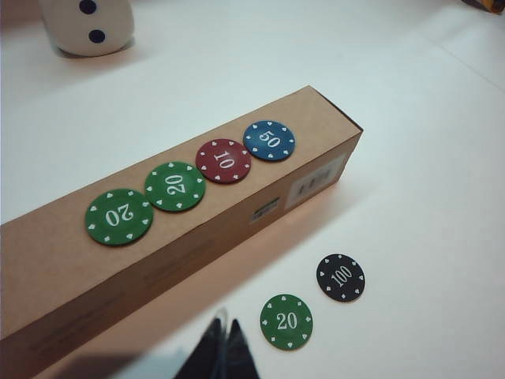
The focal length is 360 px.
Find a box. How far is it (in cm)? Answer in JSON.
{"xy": [69, 286], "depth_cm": 19.3}
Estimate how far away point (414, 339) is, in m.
0.267
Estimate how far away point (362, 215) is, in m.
0.323
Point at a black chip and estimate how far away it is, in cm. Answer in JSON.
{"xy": [341, 276], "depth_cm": 28.7}
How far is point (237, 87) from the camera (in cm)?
39.4
